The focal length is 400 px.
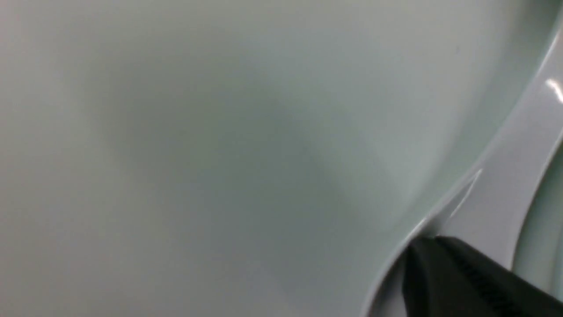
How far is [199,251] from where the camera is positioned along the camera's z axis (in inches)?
4.95

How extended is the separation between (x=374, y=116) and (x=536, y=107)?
4.9 cm

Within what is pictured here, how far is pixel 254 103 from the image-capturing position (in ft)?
0.40

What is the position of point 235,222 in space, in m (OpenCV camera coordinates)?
(-0.017, 0.018, 0.125)

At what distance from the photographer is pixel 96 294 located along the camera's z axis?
127mm

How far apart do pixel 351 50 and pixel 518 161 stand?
62 mm

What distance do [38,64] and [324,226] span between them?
9.8cm

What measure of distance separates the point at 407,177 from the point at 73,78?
4.14 inches

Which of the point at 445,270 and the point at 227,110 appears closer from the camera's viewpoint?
the point at 445,270

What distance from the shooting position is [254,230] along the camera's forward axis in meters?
0.12

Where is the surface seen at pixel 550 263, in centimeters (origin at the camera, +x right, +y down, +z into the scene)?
(8.4, 3.2, 12.9)

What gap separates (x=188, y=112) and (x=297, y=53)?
0.04m

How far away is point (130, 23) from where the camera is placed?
11.8 centimetres

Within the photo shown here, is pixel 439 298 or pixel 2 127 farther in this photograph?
pixel 2 127

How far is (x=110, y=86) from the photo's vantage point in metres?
0.12

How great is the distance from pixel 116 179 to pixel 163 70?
0.120 ft

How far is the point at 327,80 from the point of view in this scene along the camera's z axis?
0.398 ft

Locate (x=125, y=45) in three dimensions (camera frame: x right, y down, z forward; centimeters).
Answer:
(-4.8, -3.6, 11.8)

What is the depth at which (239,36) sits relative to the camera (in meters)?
0.12

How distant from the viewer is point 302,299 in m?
0.13
